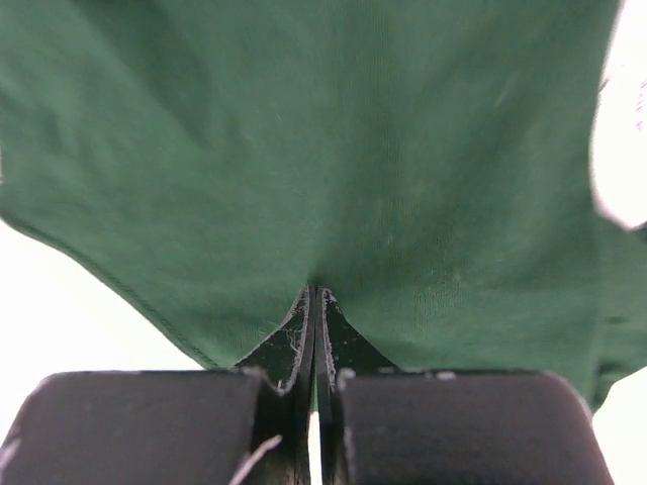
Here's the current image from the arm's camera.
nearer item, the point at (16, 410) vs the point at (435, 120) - The point at (435, 120)
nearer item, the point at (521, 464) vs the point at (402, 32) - The point at (521, 464)
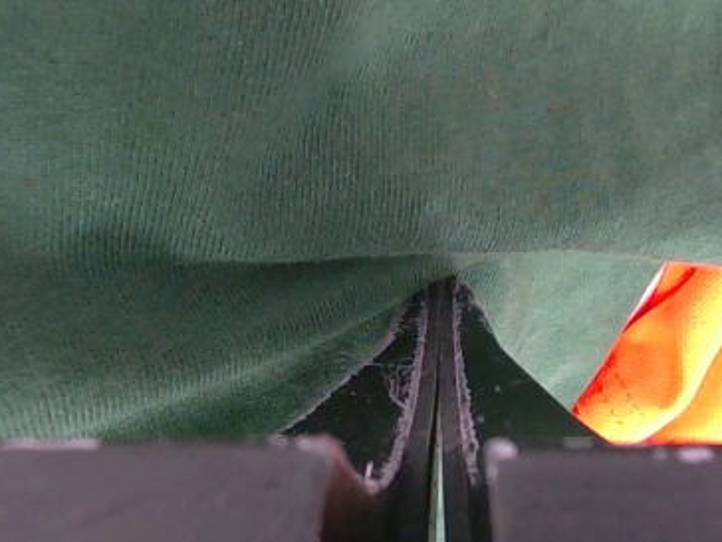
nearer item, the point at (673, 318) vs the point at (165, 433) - The point at (165, 433)
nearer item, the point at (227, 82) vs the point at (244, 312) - The point at (227, 82)
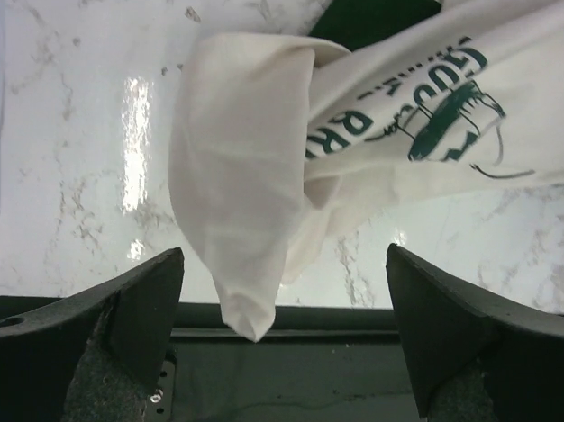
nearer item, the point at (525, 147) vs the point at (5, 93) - The point at (5, 93)
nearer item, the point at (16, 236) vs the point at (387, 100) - The point at (387, 100)
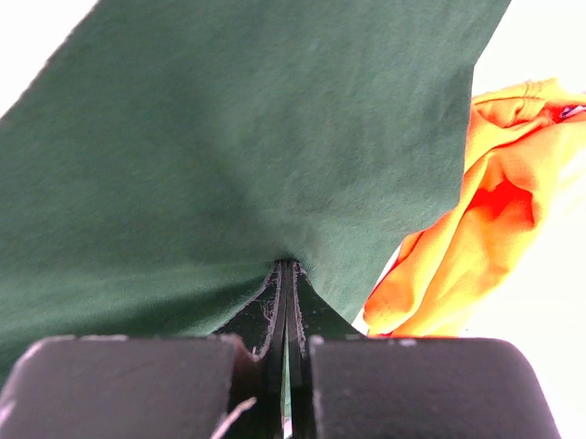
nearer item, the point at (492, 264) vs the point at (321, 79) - The point at (321, 79)
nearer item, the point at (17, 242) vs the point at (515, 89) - The point at (17, 242)
